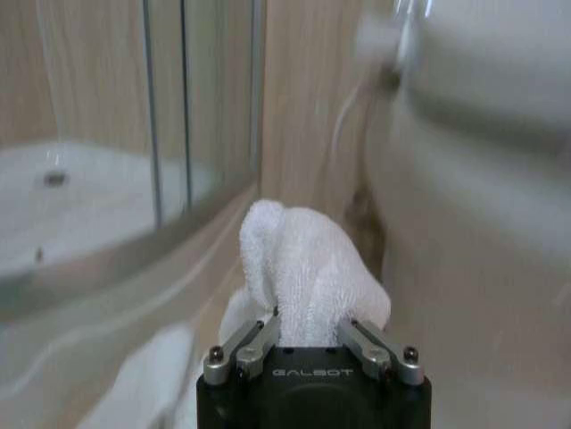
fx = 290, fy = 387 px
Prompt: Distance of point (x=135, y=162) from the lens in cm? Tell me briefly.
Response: Point (x=135, y=162) appears at a camera distance of 108.1 centimeters.

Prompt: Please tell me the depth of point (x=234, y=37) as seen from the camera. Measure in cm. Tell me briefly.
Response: Judging by eye, point (x=234, y=37) is 83.8 centimeters from the camera.

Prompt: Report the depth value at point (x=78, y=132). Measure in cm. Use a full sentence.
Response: In this image, the depth of point (x=78, y=132) is roughly 112.2 centimeters.

